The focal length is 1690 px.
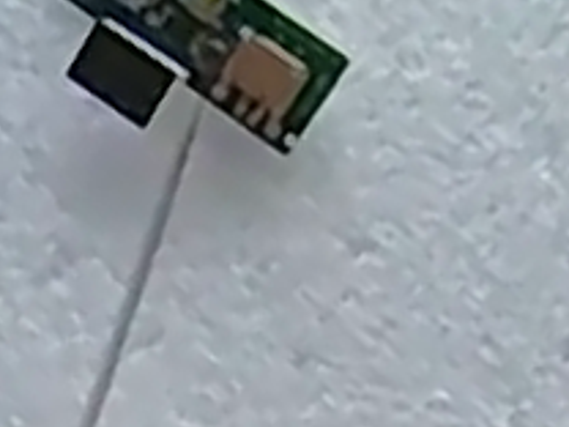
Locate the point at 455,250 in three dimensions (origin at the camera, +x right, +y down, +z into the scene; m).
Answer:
(0.020, 0.004, 0.205)

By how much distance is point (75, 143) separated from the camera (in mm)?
208

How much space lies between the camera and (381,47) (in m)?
0.211

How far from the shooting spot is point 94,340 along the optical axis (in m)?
0.199

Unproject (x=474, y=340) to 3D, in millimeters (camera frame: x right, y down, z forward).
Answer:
(22, 15, 201)

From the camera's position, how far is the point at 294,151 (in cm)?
20.6

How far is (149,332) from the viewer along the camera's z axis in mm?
200

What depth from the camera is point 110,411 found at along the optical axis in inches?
7.73

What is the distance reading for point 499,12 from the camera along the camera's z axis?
8.45 inches

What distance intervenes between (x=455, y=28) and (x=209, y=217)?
0.040 meters

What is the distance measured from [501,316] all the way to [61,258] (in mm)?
53

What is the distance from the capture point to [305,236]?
20.4 centimetres

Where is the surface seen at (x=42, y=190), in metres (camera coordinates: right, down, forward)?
(-0.030, -0.003, 0.206)

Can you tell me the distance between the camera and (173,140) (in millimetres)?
207
